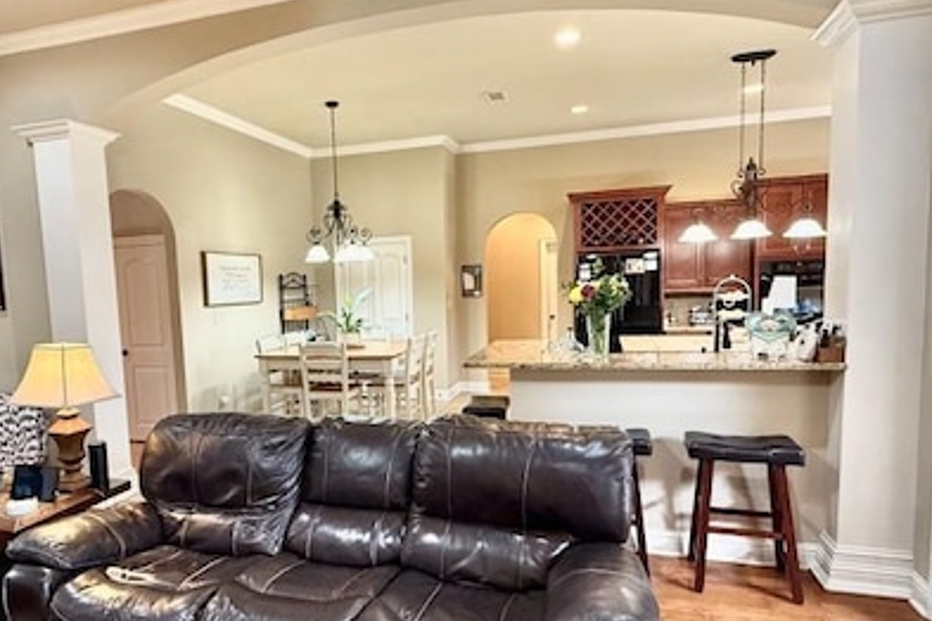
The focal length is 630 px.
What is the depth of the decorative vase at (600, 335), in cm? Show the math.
Edges: (599, 311), (596, 357)
True span ≈ 25.9 cm
Apparent span = √((599 − 596)² + (357 − 311)²) = 46 px
Depth = focal length × true span ÷ apparent span = 630 × 25.9 ÷ 46 = 354.7 cm
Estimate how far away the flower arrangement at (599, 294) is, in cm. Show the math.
Edges: (569, 302), (629, 287)
True span ≈ 34.7 cm
Apparent span = √((629 − 569)² + (302 − 287)²) = 62 px
Depth = focal length × true span ÷ apparent span = 630 × 34.7 ÷ 62 = 352.6 cm
